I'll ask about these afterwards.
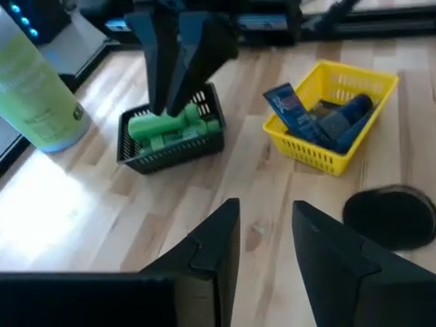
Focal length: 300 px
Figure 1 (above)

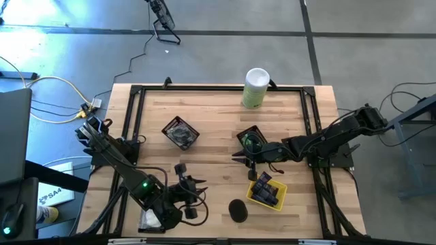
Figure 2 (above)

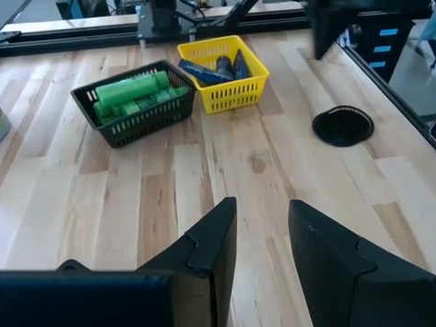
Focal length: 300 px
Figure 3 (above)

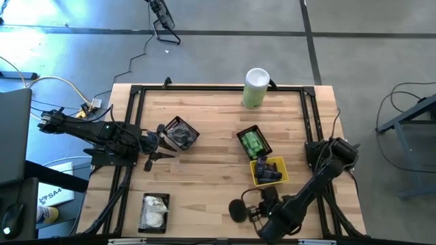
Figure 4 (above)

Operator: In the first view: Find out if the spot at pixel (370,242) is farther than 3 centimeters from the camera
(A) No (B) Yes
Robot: (B) Yes
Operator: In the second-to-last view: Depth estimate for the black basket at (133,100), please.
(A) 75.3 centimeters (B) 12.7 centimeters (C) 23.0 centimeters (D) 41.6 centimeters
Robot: (D) 41.6 centimeters
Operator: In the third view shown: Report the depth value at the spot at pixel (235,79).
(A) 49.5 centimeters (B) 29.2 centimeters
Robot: (A) 49.5 centimeters
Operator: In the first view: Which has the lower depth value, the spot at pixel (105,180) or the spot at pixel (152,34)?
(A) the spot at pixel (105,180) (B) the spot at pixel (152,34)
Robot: (B) the spot at pixel (152,34)
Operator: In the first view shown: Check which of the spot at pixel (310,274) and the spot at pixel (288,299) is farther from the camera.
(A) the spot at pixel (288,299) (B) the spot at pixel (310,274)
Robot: (A) the spot at pixel (288,299)
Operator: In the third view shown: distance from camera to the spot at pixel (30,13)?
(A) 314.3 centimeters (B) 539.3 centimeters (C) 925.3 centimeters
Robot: (A) 314.3 centimeters
